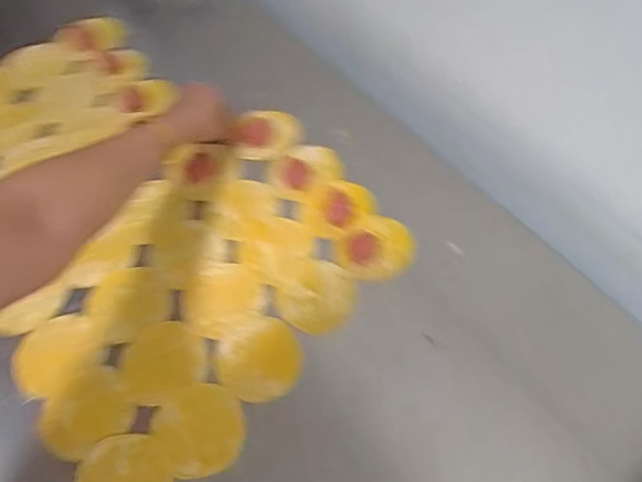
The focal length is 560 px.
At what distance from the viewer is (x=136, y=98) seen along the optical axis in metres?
0.761

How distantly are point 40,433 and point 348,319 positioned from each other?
1.021ft

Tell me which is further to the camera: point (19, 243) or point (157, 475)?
point (157, 475)

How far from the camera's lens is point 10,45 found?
790 millimetres

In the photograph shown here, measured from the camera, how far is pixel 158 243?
0.639 metres

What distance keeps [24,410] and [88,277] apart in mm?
143

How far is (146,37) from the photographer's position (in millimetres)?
975

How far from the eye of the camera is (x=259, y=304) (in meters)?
0.603

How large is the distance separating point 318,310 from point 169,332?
0.154m

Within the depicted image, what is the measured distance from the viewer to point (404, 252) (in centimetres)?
61.9

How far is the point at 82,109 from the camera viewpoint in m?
0.748

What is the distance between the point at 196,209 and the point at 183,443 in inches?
10.30

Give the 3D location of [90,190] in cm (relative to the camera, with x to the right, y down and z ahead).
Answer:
(-17.3, -3.8, 42.7)

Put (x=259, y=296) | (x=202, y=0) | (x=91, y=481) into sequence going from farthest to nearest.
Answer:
(x=202, y=0) > (x=259, y=296) > (x=91, y=481)

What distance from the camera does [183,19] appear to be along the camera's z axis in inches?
36.91

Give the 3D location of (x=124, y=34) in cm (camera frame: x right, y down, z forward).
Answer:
(-29.0, -30.5, 82.3)

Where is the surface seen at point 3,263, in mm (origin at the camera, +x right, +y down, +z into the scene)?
(-210, 14, 378)

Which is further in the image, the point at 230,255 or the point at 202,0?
the point at 202,0

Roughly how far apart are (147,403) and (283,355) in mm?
137

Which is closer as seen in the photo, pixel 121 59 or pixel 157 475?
pixel 157 475

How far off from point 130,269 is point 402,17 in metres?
0.709

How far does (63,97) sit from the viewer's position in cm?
75.2

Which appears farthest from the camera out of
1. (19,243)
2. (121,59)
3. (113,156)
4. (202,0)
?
(202,0)
